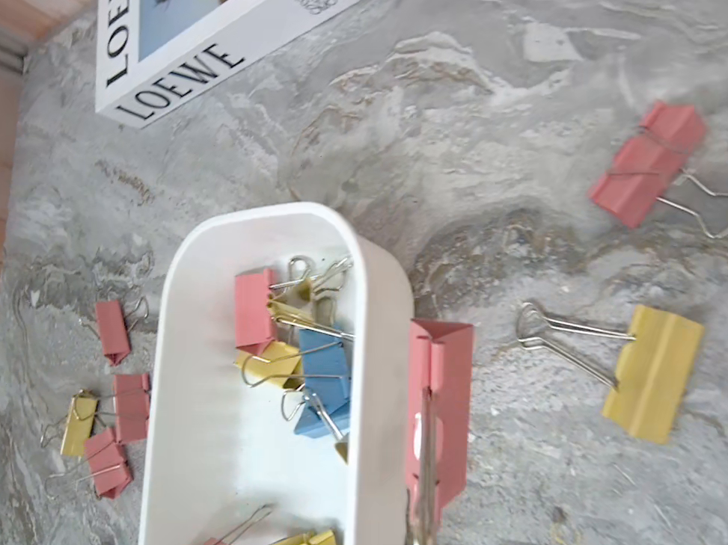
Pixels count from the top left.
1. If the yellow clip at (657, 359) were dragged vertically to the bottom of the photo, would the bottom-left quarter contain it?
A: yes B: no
B
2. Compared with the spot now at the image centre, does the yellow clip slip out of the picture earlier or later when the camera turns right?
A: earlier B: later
B
